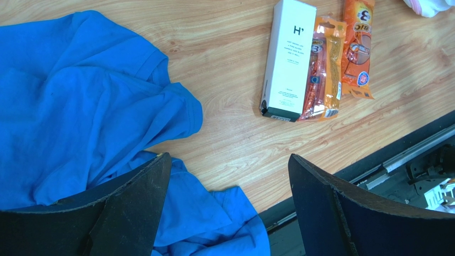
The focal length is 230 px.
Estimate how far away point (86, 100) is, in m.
0.258
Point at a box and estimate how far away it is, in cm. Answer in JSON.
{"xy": [294, 14], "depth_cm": 33.5}
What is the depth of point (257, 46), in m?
0.355
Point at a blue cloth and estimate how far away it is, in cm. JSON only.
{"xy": [94, 104], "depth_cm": 26.1}
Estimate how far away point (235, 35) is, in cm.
34.4
